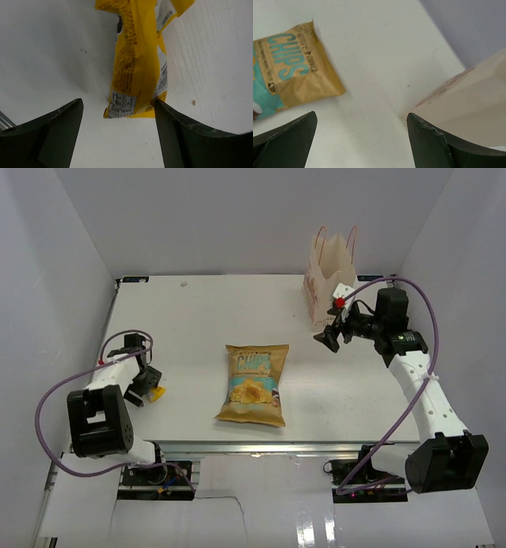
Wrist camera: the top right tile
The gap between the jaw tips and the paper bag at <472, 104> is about 16.1 centimeters.
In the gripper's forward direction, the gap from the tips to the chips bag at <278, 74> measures 14.1 centimeters.
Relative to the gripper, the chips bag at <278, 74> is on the left.
